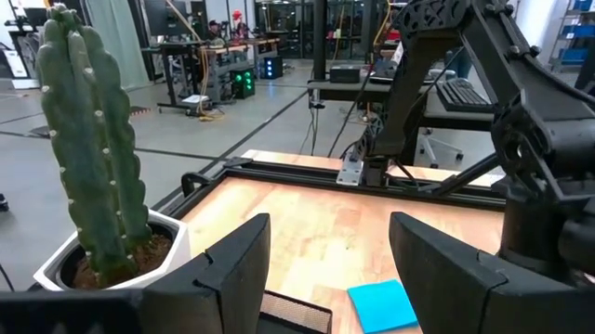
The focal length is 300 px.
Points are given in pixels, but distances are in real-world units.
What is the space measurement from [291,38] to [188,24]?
2.123m

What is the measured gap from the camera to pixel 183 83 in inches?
184.37

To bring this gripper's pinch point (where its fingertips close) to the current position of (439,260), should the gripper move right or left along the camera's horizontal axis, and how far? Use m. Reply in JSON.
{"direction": "right", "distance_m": 0.024}

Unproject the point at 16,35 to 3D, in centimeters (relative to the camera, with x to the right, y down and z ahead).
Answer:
(-457.4, -217.1, 481.8)

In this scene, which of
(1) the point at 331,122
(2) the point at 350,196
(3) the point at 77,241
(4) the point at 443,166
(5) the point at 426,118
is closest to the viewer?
(3) the point at 77,241

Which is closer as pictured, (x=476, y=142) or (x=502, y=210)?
(x=502, y=210)

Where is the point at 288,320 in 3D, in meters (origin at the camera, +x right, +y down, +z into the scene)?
(-0.015, 0.198, 0.393)

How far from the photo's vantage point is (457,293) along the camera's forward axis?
0.067 metres

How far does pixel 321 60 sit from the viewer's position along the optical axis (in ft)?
3.823

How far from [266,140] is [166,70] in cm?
217.6

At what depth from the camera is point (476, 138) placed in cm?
332.7

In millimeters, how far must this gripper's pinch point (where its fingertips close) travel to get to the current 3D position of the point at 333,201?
557

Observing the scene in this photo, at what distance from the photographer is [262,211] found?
63.5cm

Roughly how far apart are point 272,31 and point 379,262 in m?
5.946

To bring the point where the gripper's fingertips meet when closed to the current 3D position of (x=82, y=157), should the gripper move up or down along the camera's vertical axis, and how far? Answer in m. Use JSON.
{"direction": "up", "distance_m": 0.030}

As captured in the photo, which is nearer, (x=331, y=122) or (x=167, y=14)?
(x=331, y=122)

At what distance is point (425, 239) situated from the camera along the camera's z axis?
0.263 feet

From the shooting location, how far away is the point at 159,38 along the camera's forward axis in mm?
4345

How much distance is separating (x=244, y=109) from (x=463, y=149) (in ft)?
10.061

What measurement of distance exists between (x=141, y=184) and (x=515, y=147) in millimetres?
359

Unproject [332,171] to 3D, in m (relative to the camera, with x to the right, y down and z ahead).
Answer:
(0.081, 0.003, 0.756)

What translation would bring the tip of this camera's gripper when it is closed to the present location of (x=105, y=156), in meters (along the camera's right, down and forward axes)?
(-0.176, -0.031, 0.145)

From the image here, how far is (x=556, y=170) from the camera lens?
250 mm

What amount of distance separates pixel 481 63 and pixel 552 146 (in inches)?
4.58

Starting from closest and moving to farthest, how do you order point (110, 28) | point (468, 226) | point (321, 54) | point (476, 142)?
point (468, 226)
point (321, 54)
point (476, 142)
point (110, 28)

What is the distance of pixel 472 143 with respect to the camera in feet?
10.455
